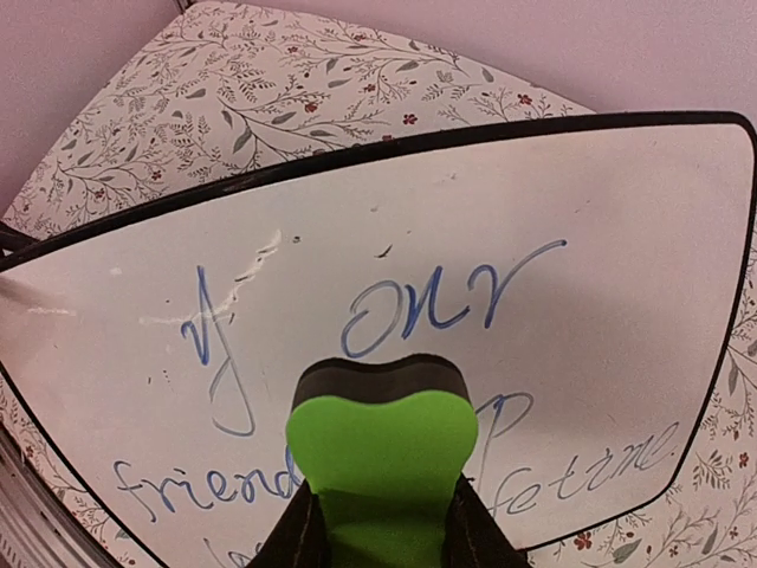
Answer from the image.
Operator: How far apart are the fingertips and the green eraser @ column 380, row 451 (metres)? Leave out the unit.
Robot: 0.028
